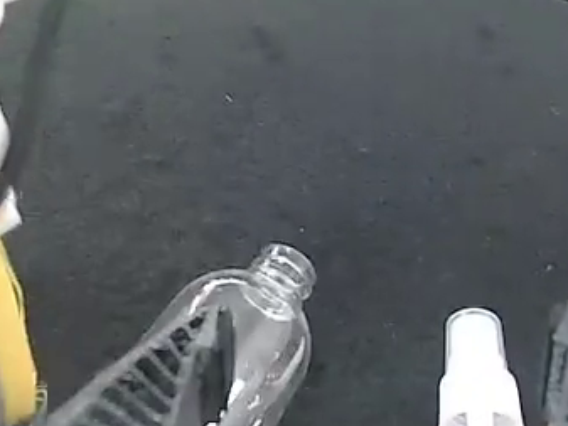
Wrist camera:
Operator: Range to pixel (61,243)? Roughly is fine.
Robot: 24 cm
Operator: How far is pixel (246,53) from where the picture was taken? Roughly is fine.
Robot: 31 cm
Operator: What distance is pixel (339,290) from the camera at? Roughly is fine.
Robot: 24 cm
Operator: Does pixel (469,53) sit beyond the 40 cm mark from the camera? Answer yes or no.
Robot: no
